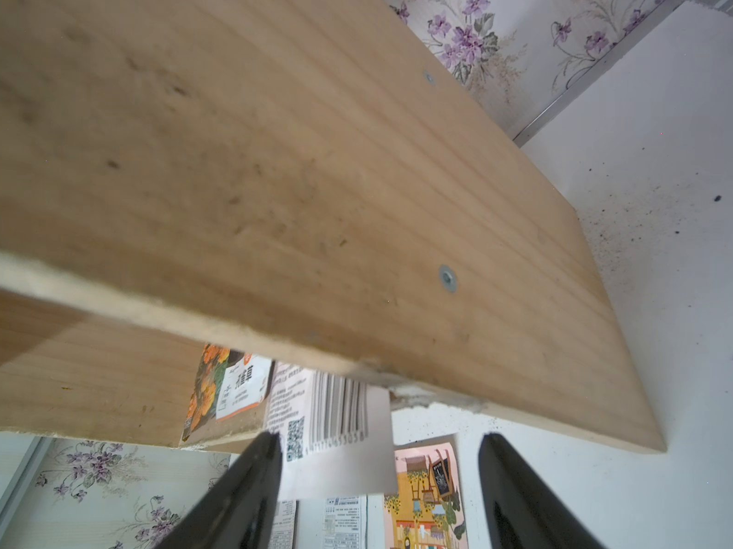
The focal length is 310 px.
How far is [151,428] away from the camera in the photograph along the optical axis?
347 mm

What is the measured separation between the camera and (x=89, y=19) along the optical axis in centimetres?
6.7

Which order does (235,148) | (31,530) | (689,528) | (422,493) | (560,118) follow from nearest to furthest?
(235,148) < (689,528) < (422,493) < (560,118) < (31,530)

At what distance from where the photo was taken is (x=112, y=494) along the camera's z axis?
71.9cm

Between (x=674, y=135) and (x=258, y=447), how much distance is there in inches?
14.37

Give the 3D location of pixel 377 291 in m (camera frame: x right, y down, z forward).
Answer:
(0.003, 0.005, 0.087)

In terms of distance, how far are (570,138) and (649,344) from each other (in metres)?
0.220

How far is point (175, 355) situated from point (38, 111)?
1.295 ft

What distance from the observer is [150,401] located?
1.165ft

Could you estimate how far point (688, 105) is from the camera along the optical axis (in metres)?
0.251

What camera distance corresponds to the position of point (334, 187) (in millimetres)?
93

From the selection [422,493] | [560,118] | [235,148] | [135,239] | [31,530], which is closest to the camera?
[135,239]

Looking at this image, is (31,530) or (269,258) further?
(31,530)

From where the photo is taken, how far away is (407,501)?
13.31 inches

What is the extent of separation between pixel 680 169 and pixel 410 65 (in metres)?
0.237

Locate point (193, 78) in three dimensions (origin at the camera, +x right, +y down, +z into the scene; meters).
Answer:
(-0.043, -0.046, 0.078)

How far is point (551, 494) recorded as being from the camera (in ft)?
0.226

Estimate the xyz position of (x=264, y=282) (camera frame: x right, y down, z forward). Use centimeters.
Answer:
(-2.2, 0.2, 6.7)

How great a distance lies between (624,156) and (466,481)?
319 millimetres

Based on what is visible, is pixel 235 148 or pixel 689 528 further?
pixel 689 528

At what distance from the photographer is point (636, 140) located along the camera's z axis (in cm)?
27.5

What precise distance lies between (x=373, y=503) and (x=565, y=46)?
551mm

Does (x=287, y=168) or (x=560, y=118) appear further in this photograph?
(x=560, y=118)
